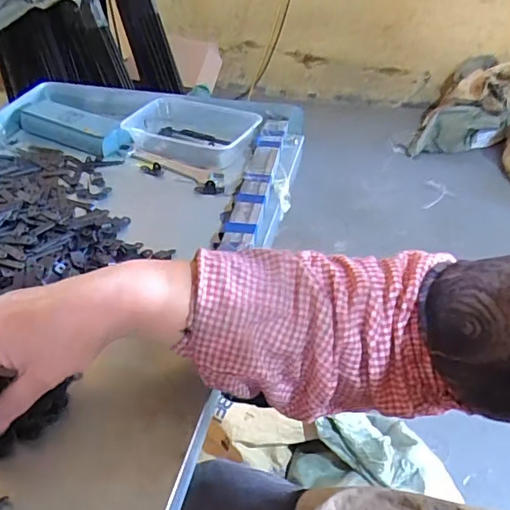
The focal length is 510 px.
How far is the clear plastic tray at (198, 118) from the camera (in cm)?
66.6
